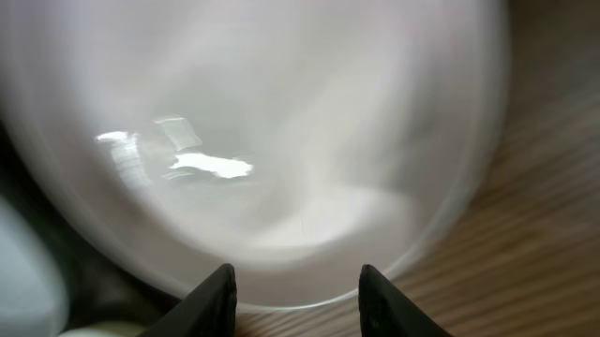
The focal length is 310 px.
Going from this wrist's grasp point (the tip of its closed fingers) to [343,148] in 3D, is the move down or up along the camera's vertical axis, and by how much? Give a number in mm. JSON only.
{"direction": "up", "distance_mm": 42}

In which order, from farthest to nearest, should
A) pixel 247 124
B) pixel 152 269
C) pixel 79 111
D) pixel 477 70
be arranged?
pixel 152 269 > pixel 79 111 > pixel 247 124 > pixel 477 70

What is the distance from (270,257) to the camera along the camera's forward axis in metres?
0.148

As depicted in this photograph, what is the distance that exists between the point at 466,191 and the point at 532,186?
0.023 metres

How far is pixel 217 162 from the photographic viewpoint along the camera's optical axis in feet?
0.452

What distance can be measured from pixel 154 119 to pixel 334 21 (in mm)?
89

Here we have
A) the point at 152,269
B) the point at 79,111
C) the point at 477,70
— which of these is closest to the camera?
the point at 477,70

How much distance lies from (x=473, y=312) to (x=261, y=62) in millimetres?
140

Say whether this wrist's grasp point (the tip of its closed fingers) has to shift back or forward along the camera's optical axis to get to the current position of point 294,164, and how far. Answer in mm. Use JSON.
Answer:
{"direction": "forward", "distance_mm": 33}

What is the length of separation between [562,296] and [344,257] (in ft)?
0.285

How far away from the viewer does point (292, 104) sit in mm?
119

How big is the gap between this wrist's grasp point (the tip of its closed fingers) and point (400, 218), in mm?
53

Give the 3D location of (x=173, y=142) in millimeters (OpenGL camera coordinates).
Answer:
(-57, 11, -140)

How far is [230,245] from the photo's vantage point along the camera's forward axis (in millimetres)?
152

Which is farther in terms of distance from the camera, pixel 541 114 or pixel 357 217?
pixel 357 217

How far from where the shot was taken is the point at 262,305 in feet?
0.531

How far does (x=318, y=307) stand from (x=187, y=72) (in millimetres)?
128

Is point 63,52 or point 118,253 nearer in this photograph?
point 63,52

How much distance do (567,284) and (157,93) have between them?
0.186 meters

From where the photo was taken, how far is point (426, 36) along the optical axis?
99 mm

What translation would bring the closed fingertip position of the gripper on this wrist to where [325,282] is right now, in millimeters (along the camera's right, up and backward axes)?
(14, -20, -51)

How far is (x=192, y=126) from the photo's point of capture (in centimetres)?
13.5

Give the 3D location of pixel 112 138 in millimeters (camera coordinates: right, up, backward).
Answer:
(-91, 14, -149)

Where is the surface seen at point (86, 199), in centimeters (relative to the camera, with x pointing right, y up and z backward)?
(-11.8, -1.8, -16.9)

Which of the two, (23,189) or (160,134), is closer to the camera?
(160,134)

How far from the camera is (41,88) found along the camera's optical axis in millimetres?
150

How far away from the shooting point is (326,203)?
0.429ft
